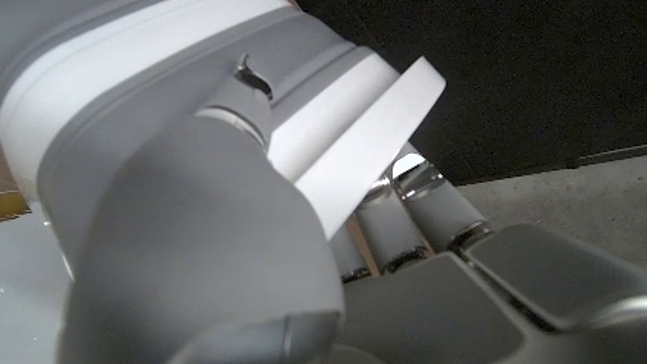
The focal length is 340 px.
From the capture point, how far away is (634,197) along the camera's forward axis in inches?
33.15

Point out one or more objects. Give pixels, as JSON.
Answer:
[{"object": "bucket", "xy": [131, 61]}]

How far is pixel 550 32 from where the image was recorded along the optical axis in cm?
59.7

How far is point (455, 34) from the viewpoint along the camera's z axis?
24.86 inches

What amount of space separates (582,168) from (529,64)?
447 millimetres

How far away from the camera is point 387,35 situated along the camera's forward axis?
0.660m

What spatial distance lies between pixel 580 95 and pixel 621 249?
14.43 inches

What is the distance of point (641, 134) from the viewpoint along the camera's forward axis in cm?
75.9

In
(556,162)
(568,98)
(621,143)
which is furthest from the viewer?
(556,162)

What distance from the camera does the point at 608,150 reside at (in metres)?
0.820

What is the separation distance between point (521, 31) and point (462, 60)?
104 mm

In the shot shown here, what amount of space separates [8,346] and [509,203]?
3.646ft

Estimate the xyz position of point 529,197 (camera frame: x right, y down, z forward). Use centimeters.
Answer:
(58.0, 4.1, 99.6)

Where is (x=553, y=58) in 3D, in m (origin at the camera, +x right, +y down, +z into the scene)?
(0.411, -0.203, 0.640)

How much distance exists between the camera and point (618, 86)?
2.178ft

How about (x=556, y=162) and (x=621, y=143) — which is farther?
(x=556, y=162)

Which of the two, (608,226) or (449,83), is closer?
(449,83)

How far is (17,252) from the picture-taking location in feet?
0.985
